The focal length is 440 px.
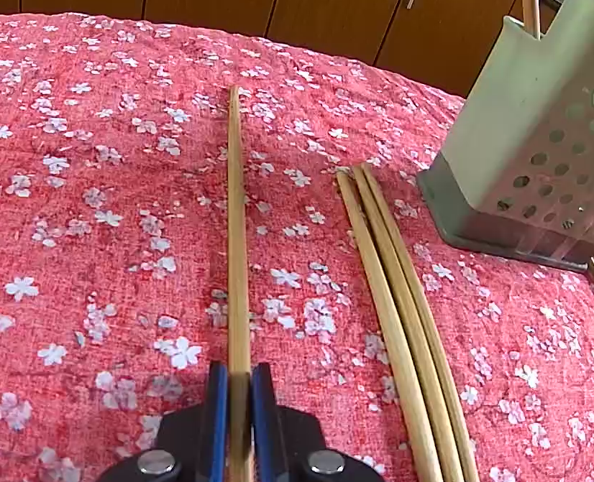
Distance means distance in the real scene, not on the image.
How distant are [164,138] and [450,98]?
0.27m

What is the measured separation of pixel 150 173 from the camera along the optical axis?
0.589 feet

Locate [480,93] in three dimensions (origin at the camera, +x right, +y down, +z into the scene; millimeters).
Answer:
(91, -72, 195)

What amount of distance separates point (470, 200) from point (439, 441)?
0.12m

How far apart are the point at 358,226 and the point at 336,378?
0.242 feet

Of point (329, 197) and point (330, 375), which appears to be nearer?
point (330, 375)

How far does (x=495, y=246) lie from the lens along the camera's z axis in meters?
0.22

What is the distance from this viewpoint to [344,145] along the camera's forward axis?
24.3 centimetres

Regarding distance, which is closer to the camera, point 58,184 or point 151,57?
point 58,184

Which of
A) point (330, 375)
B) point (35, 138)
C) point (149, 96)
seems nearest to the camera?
point (330, 375)

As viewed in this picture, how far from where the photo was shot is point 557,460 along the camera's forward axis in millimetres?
145

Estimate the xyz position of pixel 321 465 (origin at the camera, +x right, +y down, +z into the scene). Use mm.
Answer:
(6, 42, 75)

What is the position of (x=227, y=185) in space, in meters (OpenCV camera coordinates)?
(-0.030, -0.024, 0.189)

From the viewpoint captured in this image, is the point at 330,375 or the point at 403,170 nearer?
the point at 330,375

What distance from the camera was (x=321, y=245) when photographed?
0.596 ft

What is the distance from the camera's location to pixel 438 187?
0.741 ft

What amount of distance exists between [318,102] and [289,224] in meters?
0.12

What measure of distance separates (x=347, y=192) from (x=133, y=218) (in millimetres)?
100

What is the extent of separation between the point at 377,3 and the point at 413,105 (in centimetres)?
114.3

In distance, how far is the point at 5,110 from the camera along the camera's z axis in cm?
18.0

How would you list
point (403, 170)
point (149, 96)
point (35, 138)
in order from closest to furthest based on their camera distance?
point (35, 138), point (149, 96), point (403, 170)

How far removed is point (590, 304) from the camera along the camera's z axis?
0.747 feet

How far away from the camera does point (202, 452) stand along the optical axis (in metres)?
0.08
